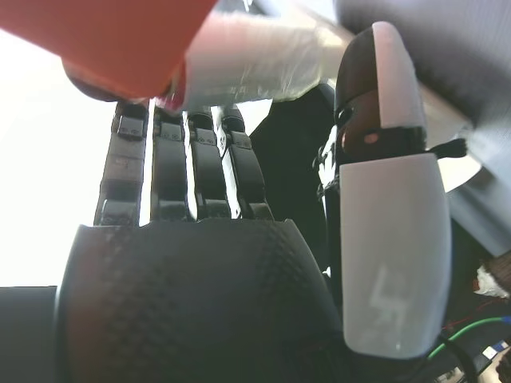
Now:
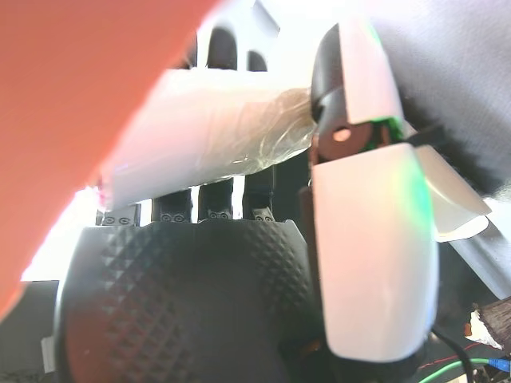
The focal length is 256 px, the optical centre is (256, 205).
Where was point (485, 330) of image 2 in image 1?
[492, 282]
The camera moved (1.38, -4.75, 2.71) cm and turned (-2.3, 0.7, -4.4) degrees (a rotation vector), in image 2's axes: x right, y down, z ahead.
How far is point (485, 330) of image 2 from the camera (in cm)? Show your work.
In image 1: (492, 282)
Lens distortion: too large to triangulate
Estimated depth ≈ 29.9 cm
